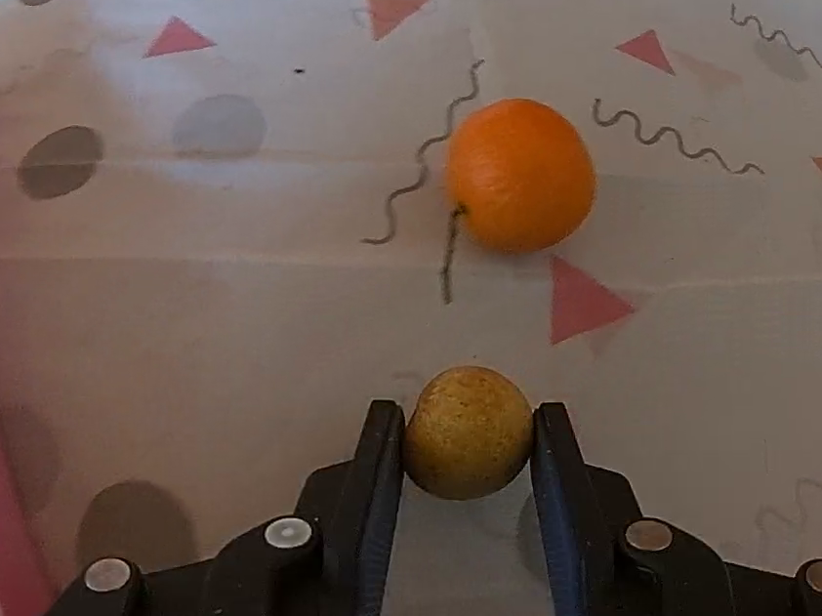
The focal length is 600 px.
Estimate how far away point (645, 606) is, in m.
0.067
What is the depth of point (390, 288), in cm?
15.9
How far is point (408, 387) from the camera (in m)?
0.146
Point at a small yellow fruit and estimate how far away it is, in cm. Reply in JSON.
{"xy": [467, 431], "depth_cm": 10.7}
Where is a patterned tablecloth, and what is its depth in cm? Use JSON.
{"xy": [762, 361], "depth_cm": 16.4}
